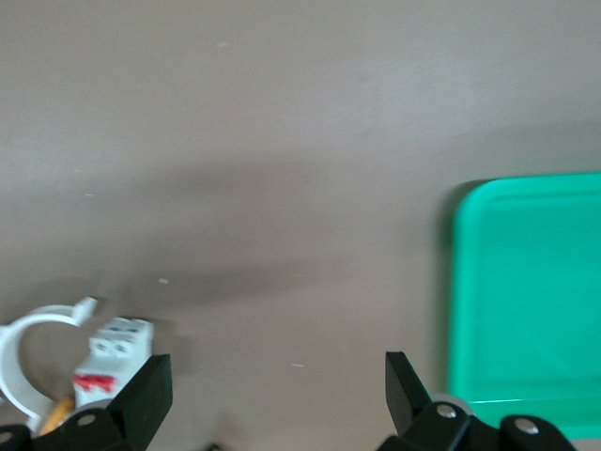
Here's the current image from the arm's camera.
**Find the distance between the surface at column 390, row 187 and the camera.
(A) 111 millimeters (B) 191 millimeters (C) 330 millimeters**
(C) 330 millimeters

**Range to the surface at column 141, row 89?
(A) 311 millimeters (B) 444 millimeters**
(A) 311 millimeters

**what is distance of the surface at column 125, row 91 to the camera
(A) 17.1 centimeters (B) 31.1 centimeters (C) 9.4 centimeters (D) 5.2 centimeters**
(B) 31.1 centimeters

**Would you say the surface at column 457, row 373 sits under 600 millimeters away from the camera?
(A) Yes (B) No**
(A) Yes

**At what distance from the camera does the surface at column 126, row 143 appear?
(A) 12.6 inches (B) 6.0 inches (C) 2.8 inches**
(A) 12.6 inches

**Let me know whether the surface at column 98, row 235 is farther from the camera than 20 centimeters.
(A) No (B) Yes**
(B) Yes

